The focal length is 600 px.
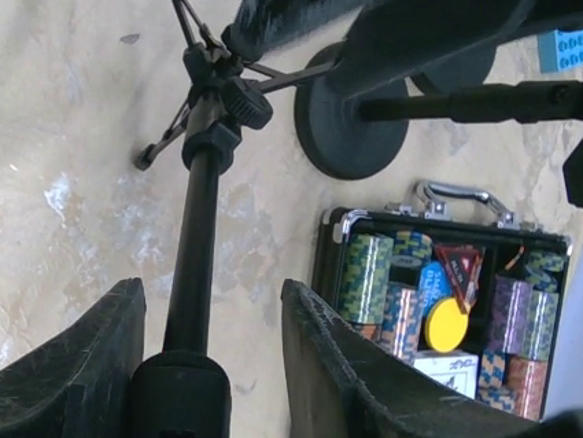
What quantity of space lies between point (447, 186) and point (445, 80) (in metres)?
0.10

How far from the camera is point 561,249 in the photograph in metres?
0.62

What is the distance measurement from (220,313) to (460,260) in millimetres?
238

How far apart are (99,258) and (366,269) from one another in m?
0.20

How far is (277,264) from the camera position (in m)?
0.47

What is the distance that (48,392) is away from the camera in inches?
2.93

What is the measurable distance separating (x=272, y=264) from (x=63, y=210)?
0.17 meters

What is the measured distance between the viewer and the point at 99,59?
0.37 metres

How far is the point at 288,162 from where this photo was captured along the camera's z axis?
46.4 centimetres

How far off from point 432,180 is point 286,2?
417 mm

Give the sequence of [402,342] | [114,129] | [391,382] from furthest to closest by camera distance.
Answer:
[402,342], [114,129], [391,382]

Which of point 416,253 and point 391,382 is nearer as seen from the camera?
point 391,382

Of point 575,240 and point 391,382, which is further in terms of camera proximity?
point 575,240

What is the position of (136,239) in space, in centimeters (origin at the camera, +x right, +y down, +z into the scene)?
(-10.6, 1.4, 39.7)

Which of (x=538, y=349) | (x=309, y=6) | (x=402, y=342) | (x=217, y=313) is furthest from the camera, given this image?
(x=538, y=349)

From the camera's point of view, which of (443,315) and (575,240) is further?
(575,240)

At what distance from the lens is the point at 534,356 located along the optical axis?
1.977ft

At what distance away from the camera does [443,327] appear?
1.811 ft

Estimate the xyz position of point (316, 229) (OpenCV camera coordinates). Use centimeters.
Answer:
(1.8, 0.9, 48.6)

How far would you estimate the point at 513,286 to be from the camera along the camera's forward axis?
0.58 m

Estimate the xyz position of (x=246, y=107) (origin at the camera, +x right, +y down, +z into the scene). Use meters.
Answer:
(-0.017, -0.041, 0.220)

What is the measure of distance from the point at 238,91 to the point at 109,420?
148mm

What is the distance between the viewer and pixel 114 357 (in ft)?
0.33
